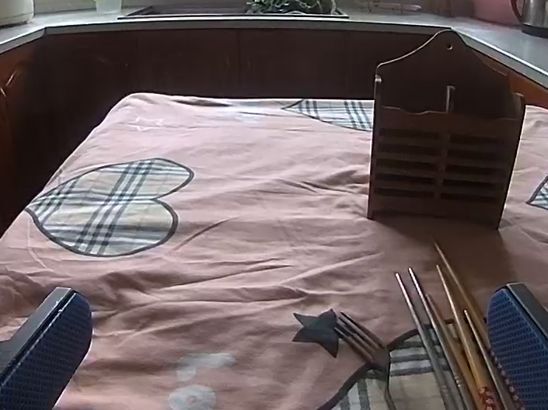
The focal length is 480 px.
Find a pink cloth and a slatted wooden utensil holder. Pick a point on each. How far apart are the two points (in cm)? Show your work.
Pink cloth: at (194, 351), depth ≈ 30.2 cm
Slatted wooden utensil holder: at (449, 119), depth ≈ 42.9 cm
Gap across the image ≈ 27.1 cm
Depth gap = 42.9 − 30.2 = 12.7 cm
Distance = √(gap across the image² + depth gap²) = √(27.1² + 12.7²) = 29.9 cm
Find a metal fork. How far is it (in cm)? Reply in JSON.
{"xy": [354, 333], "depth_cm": 32.3}
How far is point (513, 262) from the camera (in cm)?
39.7
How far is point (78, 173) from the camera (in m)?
0.544
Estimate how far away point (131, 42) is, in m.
1.547
